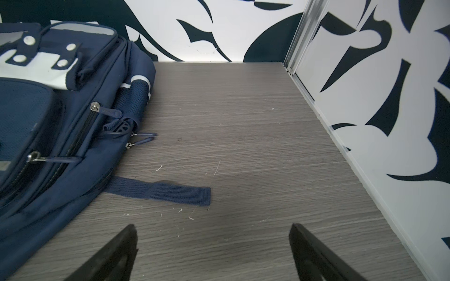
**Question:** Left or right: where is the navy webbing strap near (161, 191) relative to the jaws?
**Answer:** left

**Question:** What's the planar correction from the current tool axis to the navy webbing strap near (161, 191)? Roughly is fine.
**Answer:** left by 8 centimeters, then down by 7 centimeters

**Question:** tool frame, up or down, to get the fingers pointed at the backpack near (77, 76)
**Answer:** up

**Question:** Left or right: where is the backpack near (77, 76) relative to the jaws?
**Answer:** left

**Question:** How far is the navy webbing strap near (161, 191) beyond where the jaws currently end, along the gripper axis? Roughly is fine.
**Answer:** 11 centimeters

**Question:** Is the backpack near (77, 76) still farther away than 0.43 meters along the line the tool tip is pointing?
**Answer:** no

